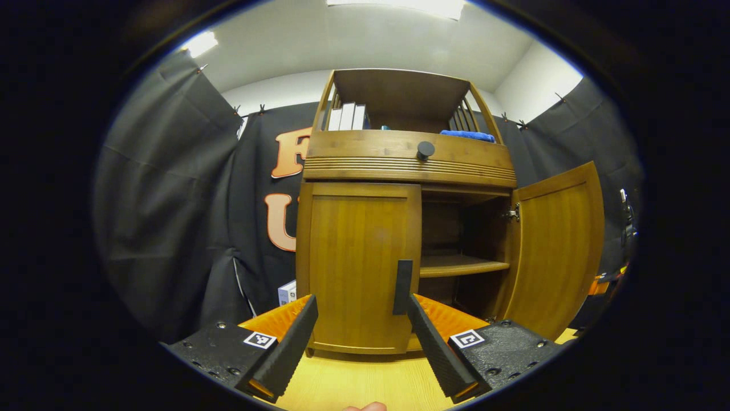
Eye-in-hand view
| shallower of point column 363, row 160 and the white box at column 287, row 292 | point column 363, row 160 |
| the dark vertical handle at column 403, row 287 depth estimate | 335 mm |
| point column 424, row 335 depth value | 88 mm |
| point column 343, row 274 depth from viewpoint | 366 mm |
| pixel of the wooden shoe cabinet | column 399, row 160 |
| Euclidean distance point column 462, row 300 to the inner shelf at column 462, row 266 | 371 mm |
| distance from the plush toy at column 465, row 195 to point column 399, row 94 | not in the image |
